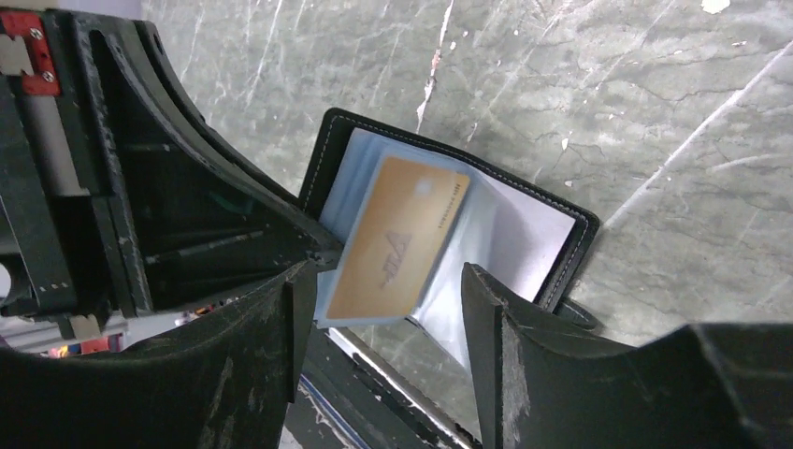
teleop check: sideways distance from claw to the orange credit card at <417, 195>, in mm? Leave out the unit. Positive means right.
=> 12
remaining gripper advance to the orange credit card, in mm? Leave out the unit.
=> 48
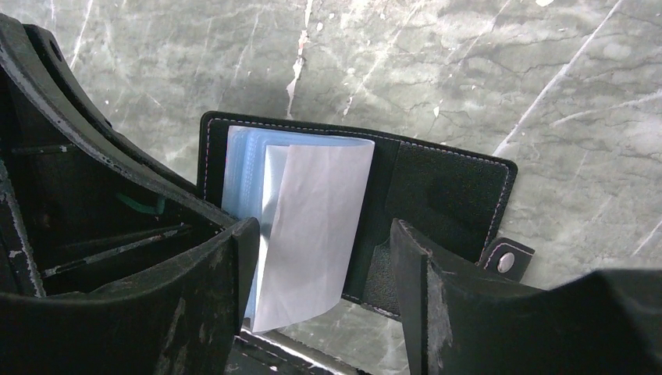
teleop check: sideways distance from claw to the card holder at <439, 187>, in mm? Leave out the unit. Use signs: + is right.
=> 60
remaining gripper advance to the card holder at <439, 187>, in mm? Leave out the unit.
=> 33
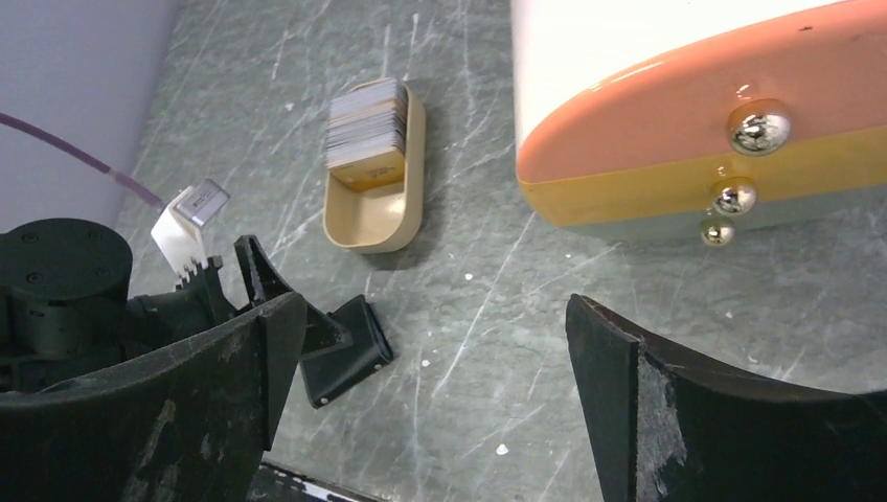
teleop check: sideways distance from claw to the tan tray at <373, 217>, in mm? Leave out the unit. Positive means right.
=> -82
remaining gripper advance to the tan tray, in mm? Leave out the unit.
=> 273
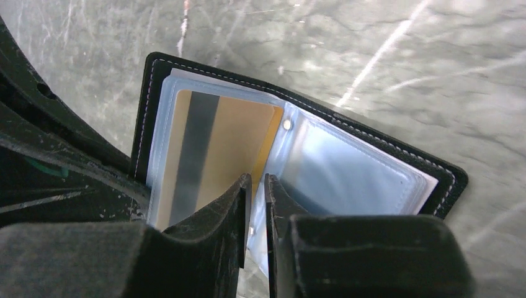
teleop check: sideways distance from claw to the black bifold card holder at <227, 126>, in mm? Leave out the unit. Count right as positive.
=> -15
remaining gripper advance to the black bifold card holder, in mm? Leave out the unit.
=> 13
